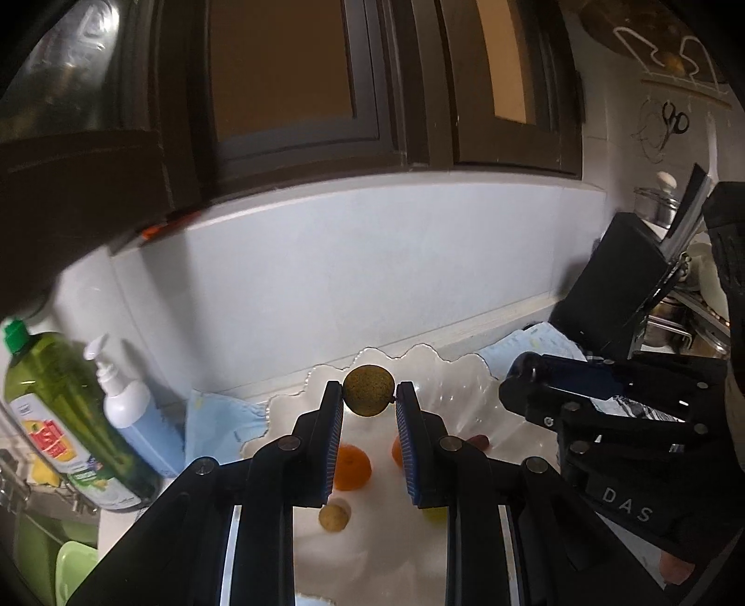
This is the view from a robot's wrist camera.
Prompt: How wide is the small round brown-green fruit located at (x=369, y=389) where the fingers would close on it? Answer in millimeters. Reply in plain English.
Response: The breadth of the small round brown-green fruit located at (x=369, y=389) is about 21 millimeters.

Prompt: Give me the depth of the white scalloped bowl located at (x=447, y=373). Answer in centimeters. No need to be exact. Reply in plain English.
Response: The range from the camera to the white scalloped bowl located at (x=447, y=373) is 31 centimeters.

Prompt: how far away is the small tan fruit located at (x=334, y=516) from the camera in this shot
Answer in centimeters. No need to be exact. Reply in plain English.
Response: The camera is separated from the small tan fruit located at (x=334, y=516) by 20 centimeters.

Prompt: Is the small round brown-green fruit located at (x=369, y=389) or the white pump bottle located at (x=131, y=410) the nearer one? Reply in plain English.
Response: Checking the small round brown-green fruit located at (x=369, y=389) against the white pump bottle located at (x=131, y=410), the one with less depth is the small round brown-green fruit.

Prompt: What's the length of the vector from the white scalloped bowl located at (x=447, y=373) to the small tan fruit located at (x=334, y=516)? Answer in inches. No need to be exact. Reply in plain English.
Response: The real-world distance between the white scalloped bowl located at (x=447, y=373) and the small tan fruit located at (x=334, y=516) is approximately 8 inches.

